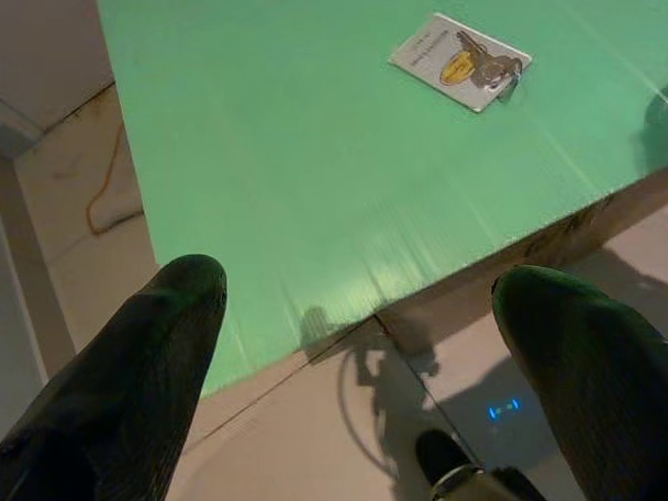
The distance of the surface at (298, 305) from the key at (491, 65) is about 195 millimeters.
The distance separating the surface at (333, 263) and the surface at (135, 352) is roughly 203 millimeters.
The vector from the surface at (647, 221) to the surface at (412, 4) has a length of 592 millimeters.
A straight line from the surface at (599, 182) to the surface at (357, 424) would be 575 millimeters long.
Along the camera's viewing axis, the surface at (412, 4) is 322 millimeters out.
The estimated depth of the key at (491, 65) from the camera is 282 millimeters.
